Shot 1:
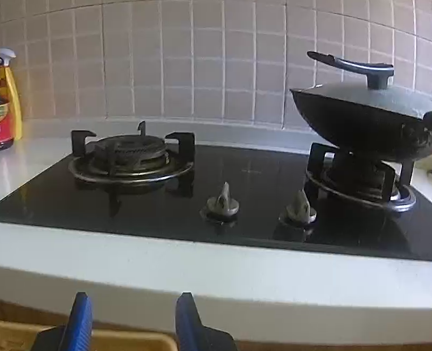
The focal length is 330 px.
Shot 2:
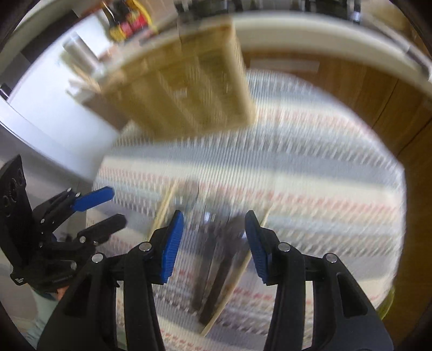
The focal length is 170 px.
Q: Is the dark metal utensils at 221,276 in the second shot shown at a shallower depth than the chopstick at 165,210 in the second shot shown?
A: Yes
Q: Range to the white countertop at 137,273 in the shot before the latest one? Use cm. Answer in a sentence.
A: By my estimate, the white countertop at 137,273 in the shot before the latest one is 28.9 cm from the camera.
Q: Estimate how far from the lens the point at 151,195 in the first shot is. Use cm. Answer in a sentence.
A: The point at 151,195 in the first shot has a depth from the camera of 45.8 cm.
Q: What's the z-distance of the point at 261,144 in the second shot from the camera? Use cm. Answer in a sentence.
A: From where the picture was taken, the point at 261,144 in the second shot is about 22.1 cm away.
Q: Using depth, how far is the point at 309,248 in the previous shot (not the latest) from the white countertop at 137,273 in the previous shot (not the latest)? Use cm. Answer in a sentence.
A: The estimated distance from the white countertop at 137,273 in the previous shot (not the latest) to the point at 309,248 in the previous shot (not the latest) is 19.2 cm.
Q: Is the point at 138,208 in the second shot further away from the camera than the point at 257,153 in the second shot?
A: Yes
